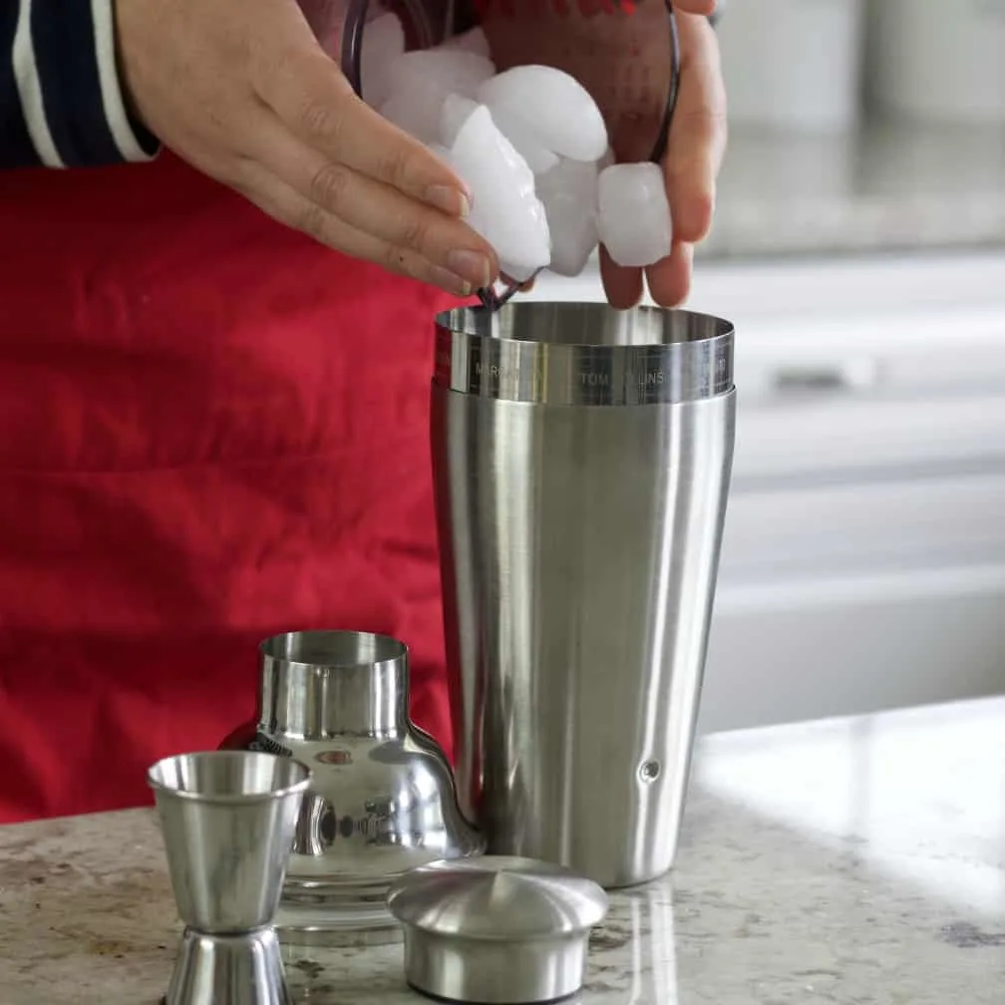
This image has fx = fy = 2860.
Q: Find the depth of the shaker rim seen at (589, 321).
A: 889 mm
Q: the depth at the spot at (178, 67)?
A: 869 mm
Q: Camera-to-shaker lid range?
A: 749 mm
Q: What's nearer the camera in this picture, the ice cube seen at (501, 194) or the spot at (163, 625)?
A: The ice cube seen at (501, 194)
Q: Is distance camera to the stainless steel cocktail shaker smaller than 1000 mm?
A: Yes
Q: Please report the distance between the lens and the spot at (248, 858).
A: 701 mm
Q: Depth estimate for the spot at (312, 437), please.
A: 1019 mm
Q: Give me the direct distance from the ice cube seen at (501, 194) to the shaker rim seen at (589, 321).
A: 68 mm
